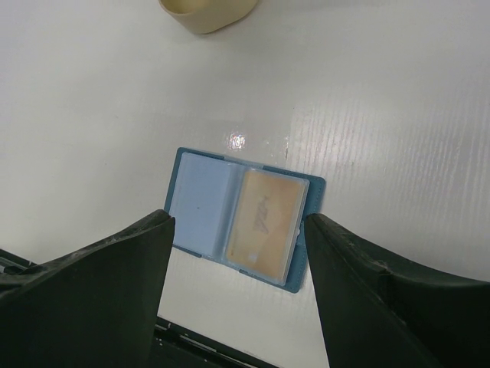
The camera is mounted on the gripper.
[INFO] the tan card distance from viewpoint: 0.274 m
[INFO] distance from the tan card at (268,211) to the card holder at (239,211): 0.030 m
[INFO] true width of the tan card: 0.056 m
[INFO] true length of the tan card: 0.090 m
